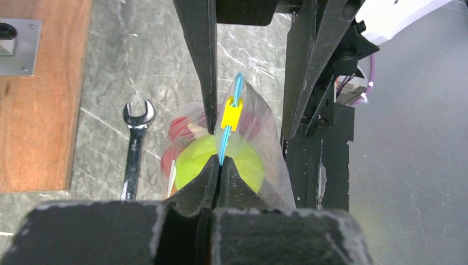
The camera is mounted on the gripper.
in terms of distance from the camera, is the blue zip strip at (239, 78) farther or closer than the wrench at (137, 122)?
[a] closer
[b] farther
a
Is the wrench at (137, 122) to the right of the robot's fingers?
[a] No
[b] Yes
a
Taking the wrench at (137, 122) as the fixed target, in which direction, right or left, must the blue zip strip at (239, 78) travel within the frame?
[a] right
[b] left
b
